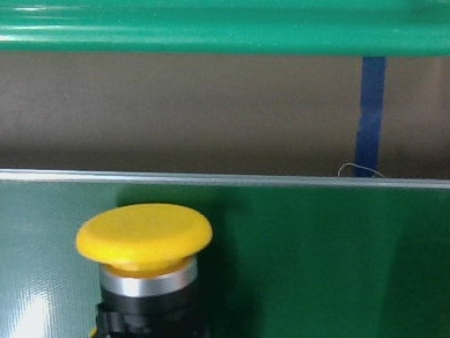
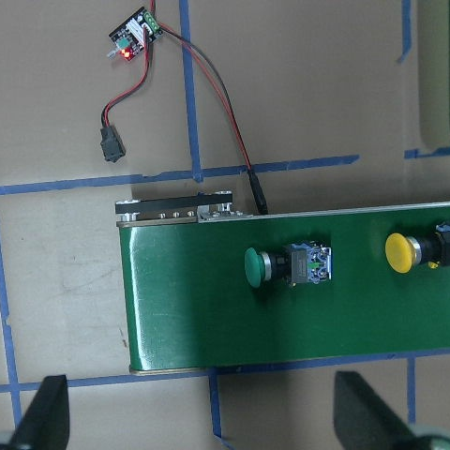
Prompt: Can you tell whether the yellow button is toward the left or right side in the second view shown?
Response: right

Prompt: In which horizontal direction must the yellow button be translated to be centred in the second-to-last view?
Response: right

